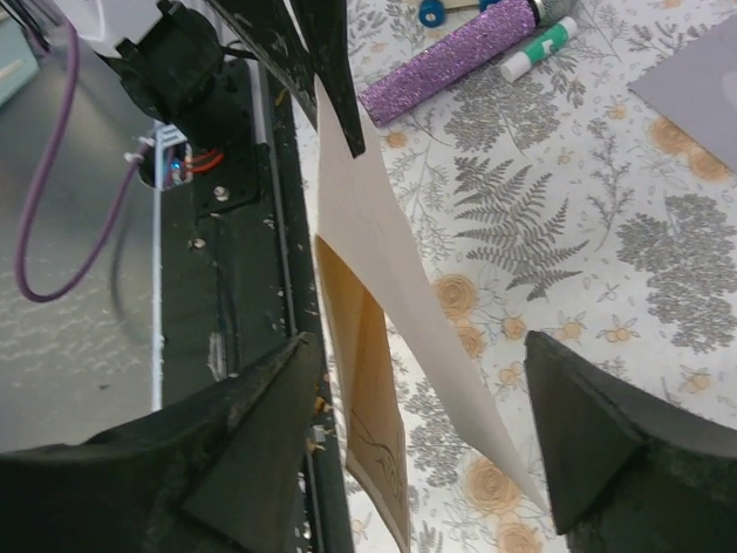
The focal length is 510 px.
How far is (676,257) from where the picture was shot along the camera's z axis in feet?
1.22

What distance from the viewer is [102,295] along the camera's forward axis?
525 mm

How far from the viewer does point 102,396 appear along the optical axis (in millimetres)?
478

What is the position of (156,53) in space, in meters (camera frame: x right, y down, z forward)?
(-0.173, -0.183, 0.435)

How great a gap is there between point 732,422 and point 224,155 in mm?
509

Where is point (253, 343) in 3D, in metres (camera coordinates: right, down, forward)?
(-0.099, 0.059, 0.454)

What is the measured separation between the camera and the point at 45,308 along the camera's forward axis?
541 millimetres

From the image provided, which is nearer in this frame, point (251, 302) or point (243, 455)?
point (243, 455)

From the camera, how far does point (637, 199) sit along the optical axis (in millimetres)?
398

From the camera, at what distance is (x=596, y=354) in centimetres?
36.3

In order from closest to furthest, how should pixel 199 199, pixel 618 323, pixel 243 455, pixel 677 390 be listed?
pixel 243 455
pixel 677 390
pixel 618 323
pixel 199 199

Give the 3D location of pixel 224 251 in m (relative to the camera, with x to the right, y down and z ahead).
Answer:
(-0.136, -0.024, 0.501)

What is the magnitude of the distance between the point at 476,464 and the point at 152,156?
0.47 metres

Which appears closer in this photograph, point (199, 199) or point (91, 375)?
point (91, 375)

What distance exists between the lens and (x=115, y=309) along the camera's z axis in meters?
0.51

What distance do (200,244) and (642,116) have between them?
1.403 ft

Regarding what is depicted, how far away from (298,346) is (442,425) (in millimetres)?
275

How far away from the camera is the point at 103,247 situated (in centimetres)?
55.2

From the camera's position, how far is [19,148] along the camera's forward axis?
66.0cm

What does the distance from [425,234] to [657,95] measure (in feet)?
0.80

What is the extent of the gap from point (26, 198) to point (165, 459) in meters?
0.67

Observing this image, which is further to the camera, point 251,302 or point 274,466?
point 251,302

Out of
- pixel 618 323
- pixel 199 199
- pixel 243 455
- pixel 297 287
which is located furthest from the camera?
pixel 199 199
